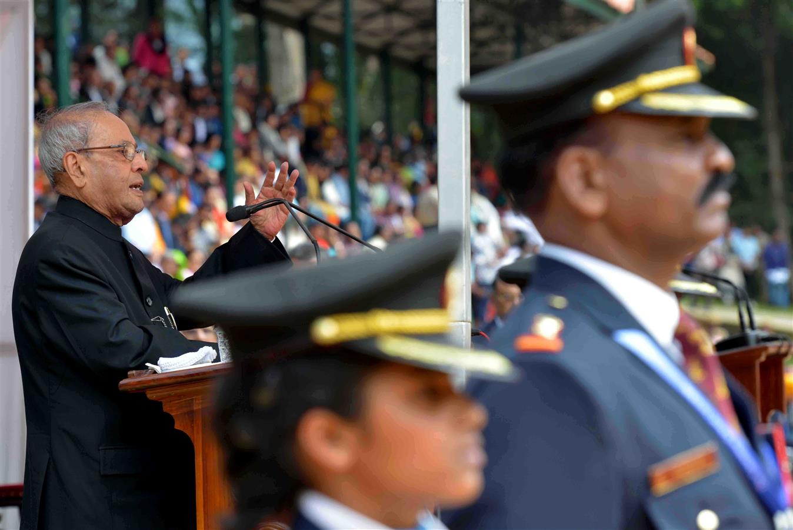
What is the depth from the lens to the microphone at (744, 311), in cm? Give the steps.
Opposite edges: (683, 270), (787, 339)
Real size across the view ≈ 35.7 cm
Apparent size = √((787 - 683)² + (339 - 270)²) = 125 px
Focal length ≈ 2130 px
Depth = focal length × real size / apparent size = 2130 × 35.7 / 125 = 608.3 cm
